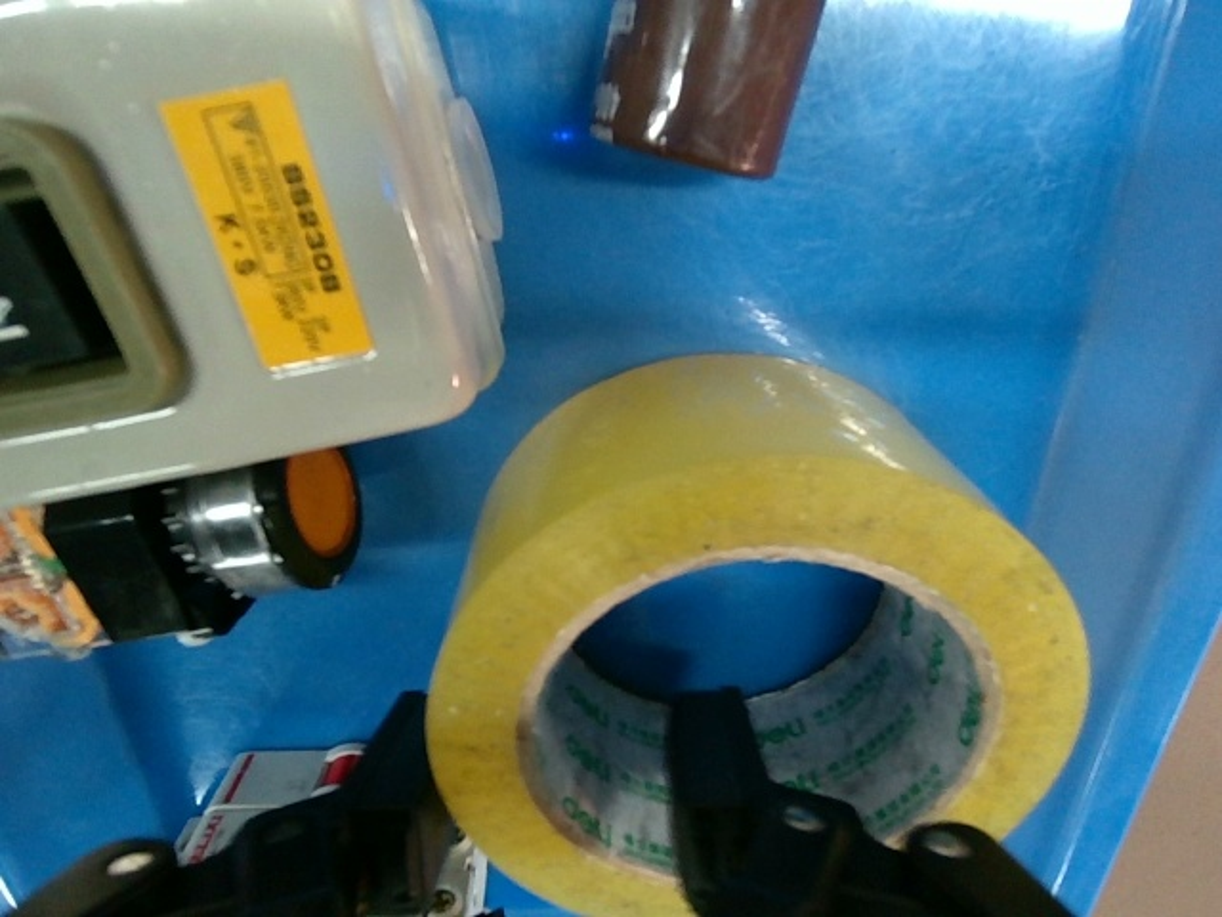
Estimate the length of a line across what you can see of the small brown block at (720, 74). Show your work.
Actual span ≈ 2.8 cm
Edges: (606, 49), (798, 92)
Span in pixels = sqrt((798 - 606)^2 + (92 - 49)^2) = 197 px
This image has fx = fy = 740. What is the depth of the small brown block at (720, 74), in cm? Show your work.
Distance = focal length * actual span / span in pixels = 740 * 2.8 / 197 = 10.5 cm
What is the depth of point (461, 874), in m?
0.18
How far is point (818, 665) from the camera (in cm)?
17.8
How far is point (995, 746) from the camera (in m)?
0.12
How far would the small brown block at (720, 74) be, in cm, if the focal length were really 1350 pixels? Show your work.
Distance = focal length * actual span / span in pixels = 1350 * 2.8 / 197 = 19.2 cm
